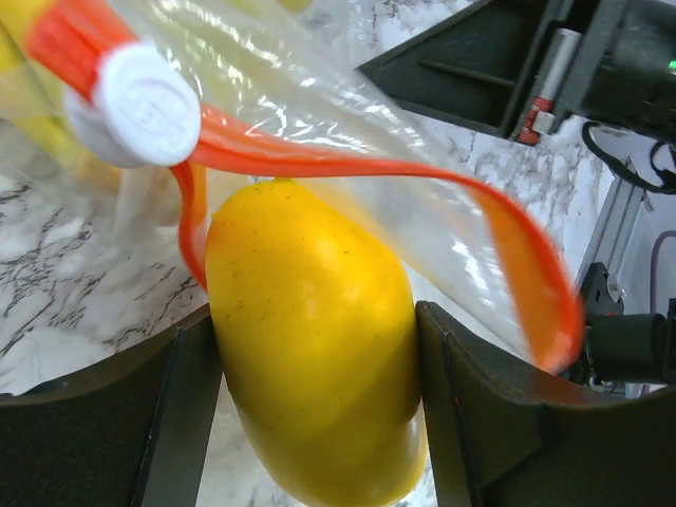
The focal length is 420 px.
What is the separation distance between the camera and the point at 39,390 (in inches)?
2.88

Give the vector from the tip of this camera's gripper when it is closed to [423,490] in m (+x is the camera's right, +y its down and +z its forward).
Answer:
(0.057, 0.123, 0.102)

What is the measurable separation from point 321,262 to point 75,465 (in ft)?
0.219

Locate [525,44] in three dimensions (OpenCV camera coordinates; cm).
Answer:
(8.6, -10.1, 19.3)

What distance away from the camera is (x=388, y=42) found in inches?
11.86

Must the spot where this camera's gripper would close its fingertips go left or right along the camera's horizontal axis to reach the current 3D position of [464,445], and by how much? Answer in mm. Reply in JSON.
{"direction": "right", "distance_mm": 34}

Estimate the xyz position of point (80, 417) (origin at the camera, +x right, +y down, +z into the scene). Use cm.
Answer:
(-3.9, 2.3, 6.0)

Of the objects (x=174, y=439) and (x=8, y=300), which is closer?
(x=174, y=439)

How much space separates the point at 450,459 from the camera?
0.329 feet

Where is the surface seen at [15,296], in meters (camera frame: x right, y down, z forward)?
(-0.119, 0.013, 0.149)

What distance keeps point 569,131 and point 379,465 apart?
18.89 inches

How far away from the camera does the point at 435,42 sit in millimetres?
201

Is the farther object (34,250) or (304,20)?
(304,20)

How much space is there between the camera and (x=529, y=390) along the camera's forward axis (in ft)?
0.234

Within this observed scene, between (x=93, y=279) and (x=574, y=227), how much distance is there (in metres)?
0.444

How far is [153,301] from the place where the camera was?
17.7 cm

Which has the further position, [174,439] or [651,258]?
[651,258]

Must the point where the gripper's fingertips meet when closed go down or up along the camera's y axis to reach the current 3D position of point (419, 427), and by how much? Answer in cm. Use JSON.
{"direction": "down", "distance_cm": 3.4}

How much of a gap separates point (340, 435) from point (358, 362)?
20mm

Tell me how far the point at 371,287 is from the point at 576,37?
15.4 centimetres

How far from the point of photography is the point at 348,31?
0.277 metres

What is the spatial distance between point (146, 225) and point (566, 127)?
1.526 ft

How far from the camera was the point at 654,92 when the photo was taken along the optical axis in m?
0.190

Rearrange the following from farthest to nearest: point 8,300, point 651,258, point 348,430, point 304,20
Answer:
point 651,258 > point 304,20 > point 8,300 > point 348,430

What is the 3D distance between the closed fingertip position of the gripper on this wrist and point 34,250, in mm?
111

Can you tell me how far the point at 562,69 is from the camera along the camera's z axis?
18.2 centimetres

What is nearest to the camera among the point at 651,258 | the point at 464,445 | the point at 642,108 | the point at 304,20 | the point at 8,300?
the point at 464,445
